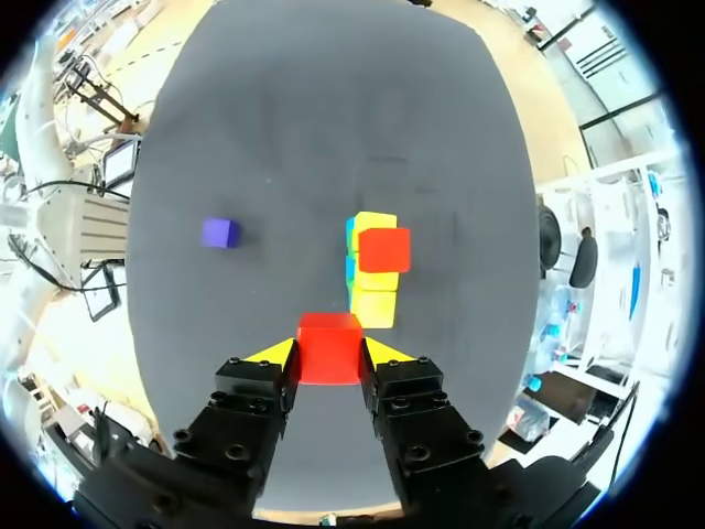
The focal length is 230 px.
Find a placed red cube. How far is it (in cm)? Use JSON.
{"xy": [384, 249], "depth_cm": 15.1}
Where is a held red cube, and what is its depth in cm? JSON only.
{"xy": [328, 336], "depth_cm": 10.1}
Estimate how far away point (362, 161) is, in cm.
26.9
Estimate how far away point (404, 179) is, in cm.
27.5
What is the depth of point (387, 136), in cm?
27.2
